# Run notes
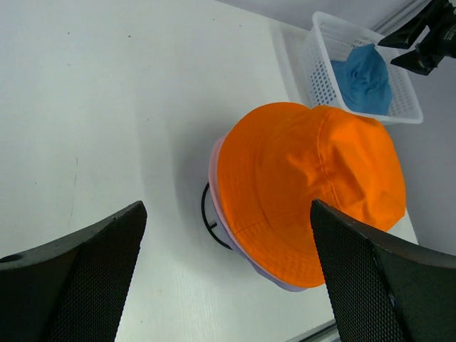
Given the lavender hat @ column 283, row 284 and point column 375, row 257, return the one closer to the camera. point column 375, row 257
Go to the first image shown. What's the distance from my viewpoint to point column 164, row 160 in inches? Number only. 17.1
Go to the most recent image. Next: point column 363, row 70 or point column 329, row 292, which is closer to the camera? point column 329, row 292
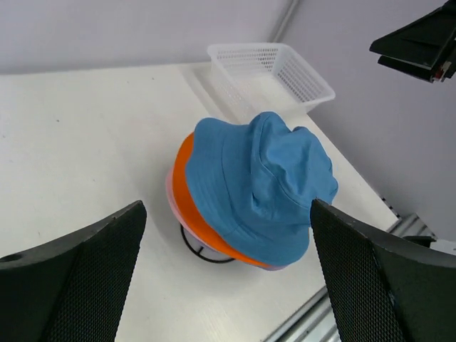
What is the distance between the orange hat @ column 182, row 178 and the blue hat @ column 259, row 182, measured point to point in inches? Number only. 4.4
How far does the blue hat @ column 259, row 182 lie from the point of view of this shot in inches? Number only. 12.8
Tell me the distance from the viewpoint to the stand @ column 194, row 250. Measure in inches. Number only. 19.7
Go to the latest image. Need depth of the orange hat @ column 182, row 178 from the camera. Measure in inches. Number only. 14.9
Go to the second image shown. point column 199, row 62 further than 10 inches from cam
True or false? true
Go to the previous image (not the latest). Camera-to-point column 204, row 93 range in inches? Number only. 20.1
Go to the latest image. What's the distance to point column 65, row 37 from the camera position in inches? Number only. 24.2
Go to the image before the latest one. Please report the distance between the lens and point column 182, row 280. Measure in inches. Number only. 15.5
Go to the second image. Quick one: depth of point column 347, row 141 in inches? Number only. 35.2
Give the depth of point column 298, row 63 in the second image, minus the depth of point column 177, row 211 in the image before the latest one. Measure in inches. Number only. 18.8
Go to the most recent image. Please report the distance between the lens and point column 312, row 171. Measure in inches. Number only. 13.4
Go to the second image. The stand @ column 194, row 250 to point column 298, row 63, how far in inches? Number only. 27.1
